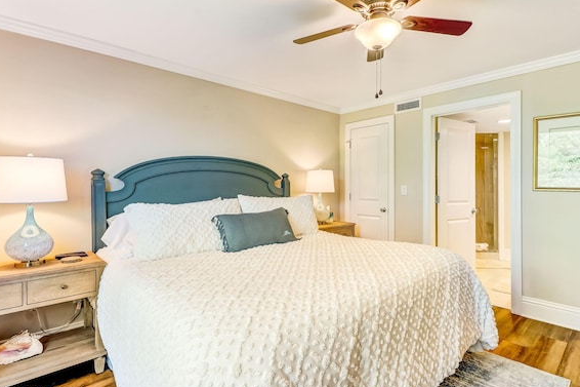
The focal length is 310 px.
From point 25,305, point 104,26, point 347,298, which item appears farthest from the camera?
point 104,26

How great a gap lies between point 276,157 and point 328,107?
1.18 m

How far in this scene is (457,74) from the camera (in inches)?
118

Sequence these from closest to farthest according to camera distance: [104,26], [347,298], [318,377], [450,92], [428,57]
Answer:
[318,377] → [347,298] → [104,26] → [428,57] → [450,92]

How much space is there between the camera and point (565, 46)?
2.38 m

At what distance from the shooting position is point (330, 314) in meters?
1.18

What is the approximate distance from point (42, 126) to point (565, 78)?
13.8 ft

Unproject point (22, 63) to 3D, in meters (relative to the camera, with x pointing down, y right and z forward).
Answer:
(-0.90, -1.84, 2.18)

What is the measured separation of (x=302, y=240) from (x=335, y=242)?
0.28 m

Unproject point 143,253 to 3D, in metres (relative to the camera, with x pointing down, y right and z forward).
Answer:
(0.38, -0.94, 2.01)

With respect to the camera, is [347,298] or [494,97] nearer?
[347,298]

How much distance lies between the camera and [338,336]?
3.82ft

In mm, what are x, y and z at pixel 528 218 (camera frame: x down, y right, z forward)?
(231, 2246, 2792)

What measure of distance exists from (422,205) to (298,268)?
7.79 feet

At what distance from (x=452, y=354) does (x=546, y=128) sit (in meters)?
2.23

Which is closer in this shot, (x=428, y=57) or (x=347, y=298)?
(x=347, y=298)

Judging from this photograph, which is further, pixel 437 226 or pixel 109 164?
pixel 437 226

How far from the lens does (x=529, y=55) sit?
2550mm

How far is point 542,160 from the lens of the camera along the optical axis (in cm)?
269

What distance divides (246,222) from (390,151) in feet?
7.53

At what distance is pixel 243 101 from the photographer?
3.33 m

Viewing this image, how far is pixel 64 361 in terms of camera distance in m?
1.93

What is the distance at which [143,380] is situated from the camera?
1.25 metres
